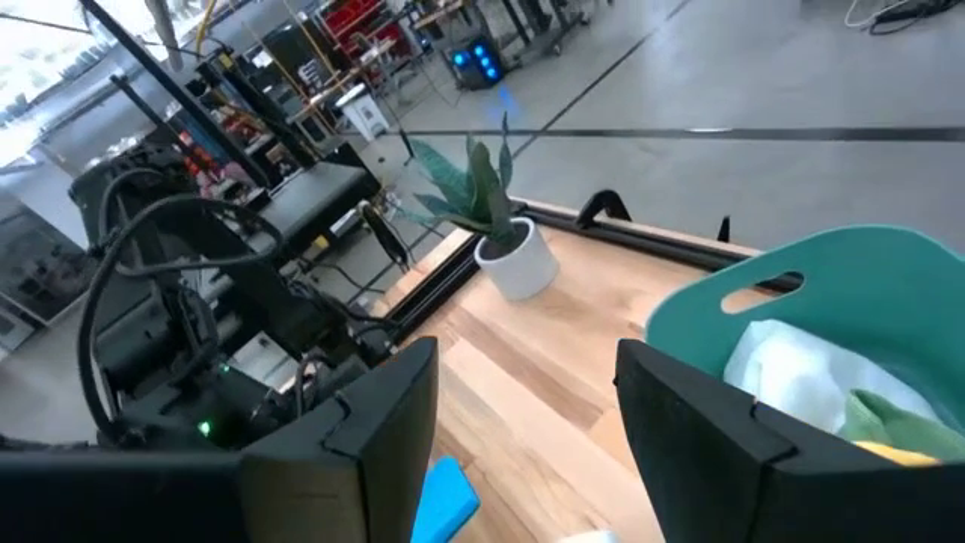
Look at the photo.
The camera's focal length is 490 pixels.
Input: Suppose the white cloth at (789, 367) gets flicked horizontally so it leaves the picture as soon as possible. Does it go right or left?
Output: Right.
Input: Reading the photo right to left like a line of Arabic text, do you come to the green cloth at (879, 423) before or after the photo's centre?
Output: Before.
